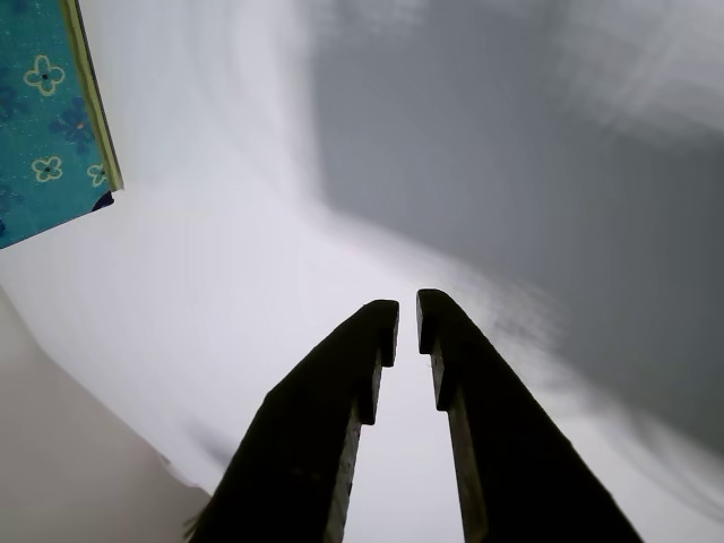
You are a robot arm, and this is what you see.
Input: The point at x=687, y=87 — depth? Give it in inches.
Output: 4.1 in.
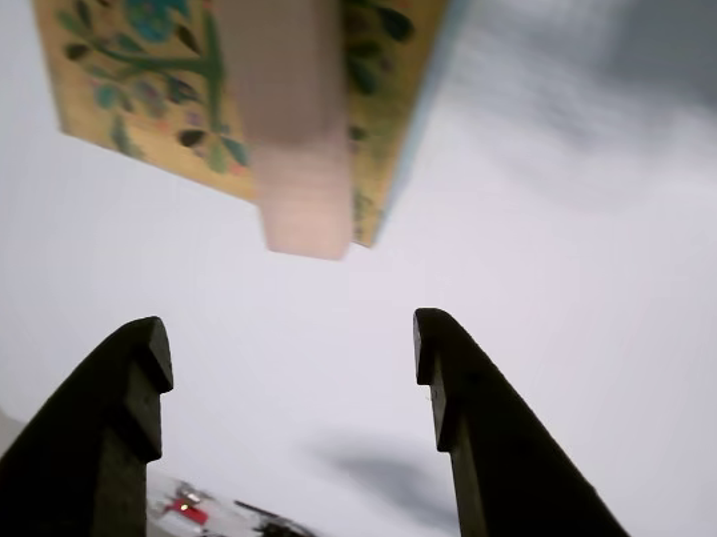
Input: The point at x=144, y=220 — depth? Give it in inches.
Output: 13.3 in.
